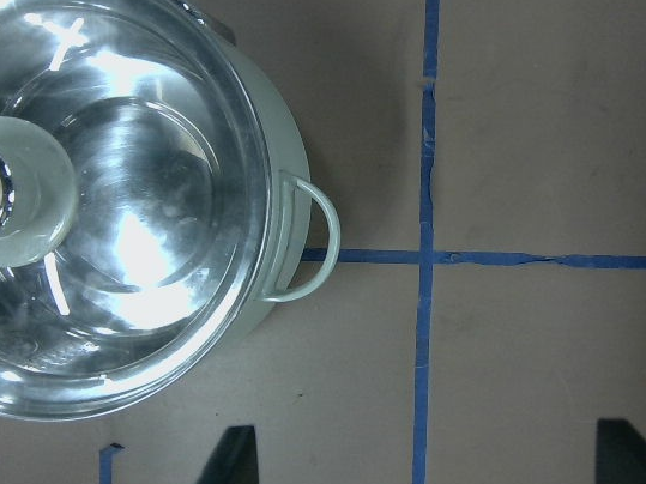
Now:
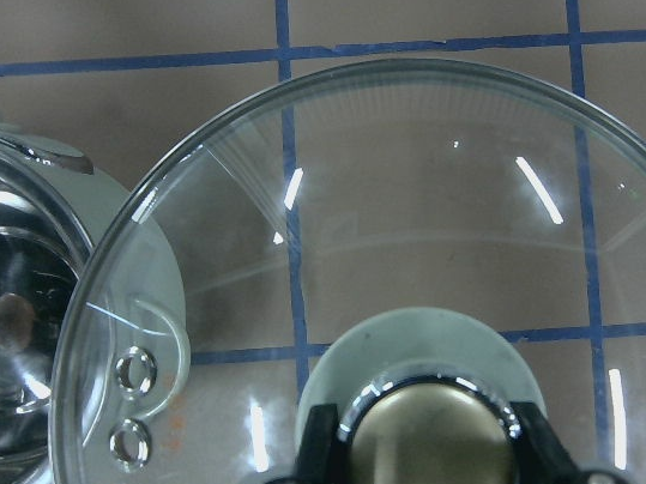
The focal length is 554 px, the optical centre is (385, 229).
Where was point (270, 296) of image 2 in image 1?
[397, 197]
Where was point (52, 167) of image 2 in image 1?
[207, 24]
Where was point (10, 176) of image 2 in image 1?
[172, 25]
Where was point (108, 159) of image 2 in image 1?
[239, 37]
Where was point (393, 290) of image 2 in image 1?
[530, 202]
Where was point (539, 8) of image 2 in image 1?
out of view
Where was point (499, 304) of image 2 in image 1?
[640, 227]
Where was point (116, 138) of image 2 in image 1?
[250, 14]
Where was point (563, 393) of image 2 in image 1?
out of view
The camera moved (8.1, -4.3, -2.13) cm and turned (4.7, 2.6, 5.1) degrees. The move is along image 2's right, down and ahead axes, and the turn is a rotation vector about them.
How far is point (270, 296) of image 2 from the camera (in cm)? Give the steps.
Match in image 1: (397, 197)
Lens distortion: small
Without the rotation = (397, 197) rotated by (-4.7, -2.6, -5.1) degrees = (371, 243)
Disparity in x = 371 - 270 = 101 px
Pixels from centre = 371 - 385 = -14 px
Depth = (focal length * move right - pixels from centre * move ahead) / disparity = (554 * 8.1 - (-14) * (-2.13)) / 101 = (4487.4 - 29.82) / 101 = 4457.58 / 101 = 44.1 cm
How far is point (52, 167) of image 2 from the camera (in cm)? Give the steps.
Match in image 1: (207, 24)
Lens distortion: small
Without the rotation = (207, 24) rotated by (-4.7, -2.6, -5.1) degrees = (168, 89)
Disparity in x = 168 - 52 = 116 px
Pixels from centre = 168 - 385 = -217 px
Depth = (focal length * move right - pixels from centre * move ahead) / disparity = (554 * 8.1 - (-217) * (-2.13)) / 116 = (4487.4 - 462.21) / 116 = 4025.19 / 116 = 34.7 cm
